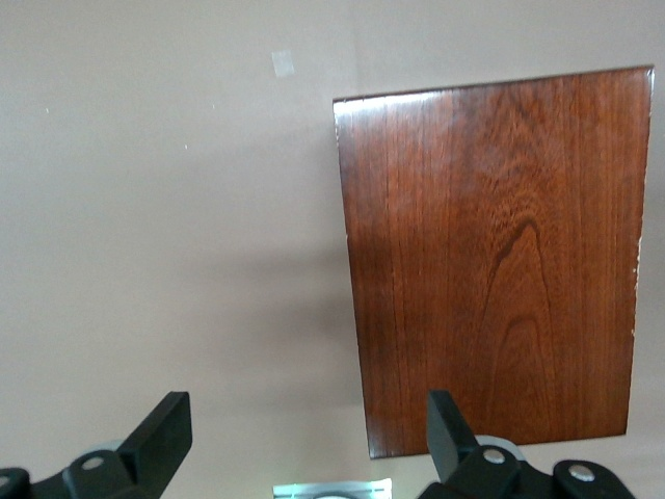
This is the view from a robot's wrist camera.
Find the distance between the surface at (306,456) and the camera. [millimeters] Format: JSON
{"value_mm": 636}
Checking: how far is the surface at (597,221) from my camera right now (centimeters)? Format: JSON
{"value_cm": 34.3}
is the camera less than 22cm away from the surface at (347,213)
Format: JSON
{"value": false}
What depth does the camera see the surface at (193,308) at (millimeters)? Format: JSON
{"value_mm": 576}
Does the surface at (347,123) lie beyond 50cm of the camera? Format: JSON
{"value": false}
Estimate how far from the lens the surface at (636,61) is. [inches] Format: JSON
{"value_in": 19.8}
